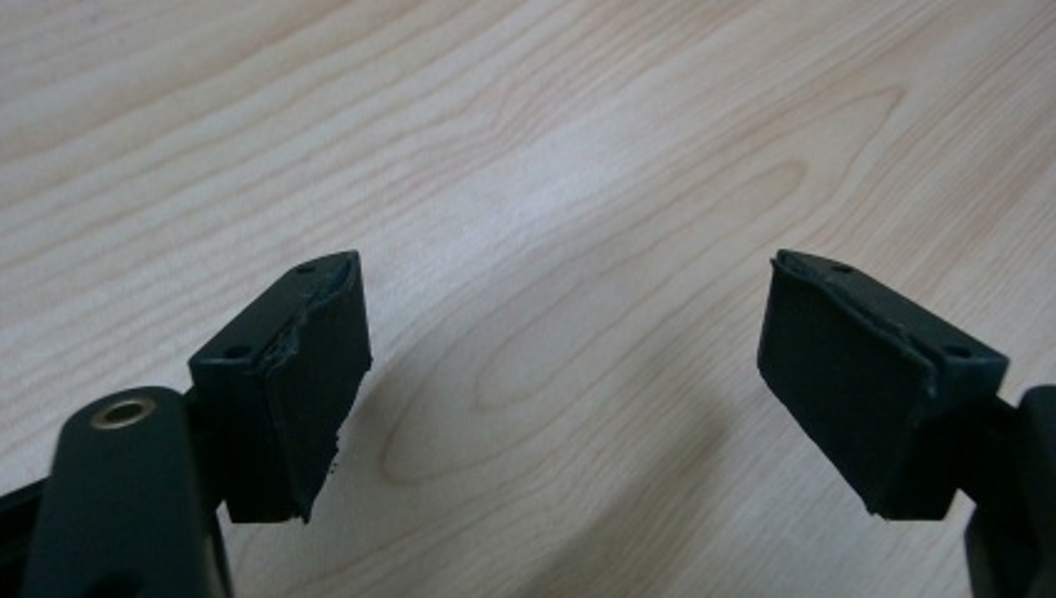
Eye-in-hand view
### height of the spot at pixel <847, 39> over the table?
around 0.0 cm

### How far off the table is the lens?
around 11.0 cm

